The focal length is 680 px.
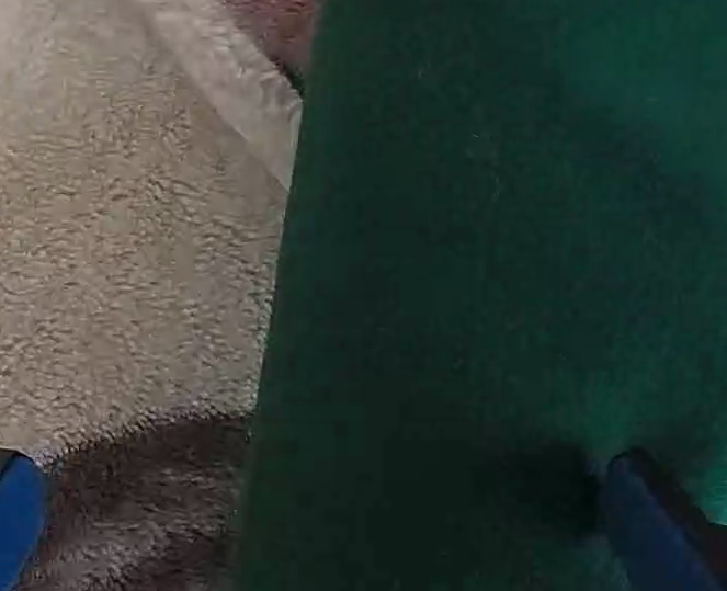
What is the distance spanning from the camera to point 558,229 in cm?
12.6

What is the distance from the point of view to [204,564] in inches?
6.90

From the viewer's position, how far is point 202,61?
0.189 meters

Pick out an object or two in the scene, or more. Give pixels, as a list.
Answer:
- dark green fleece garment [591, 224]

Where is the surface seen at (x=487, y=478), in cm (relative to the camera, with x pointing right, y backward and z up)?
(2.2, -11.7, -3.3)

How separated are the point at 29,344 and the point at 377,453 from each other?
0.111m

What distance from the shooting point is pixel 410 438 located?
0.387 ft

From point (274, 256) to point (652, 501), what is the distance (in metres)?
0.127

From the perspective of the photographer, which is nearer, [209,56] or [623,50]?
[623,50]

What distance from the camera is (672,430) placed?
12.2 cm

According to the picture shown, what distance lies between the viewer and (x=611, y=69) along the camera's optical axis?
0.132 meters

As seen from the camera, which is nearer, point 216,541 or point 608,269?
point 608,269

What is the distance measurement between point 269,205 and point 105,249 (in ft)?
0.161

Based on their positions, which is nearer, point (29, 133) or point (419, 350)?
point (419, 350)

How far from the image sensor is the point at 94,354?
0.178m

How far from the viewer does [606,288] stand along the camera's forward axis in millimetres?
126

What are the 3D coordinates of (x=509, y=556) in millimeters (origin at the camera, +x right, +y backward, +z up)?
(26, -114, -47)

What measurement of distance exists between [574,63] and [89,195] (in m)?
0.136
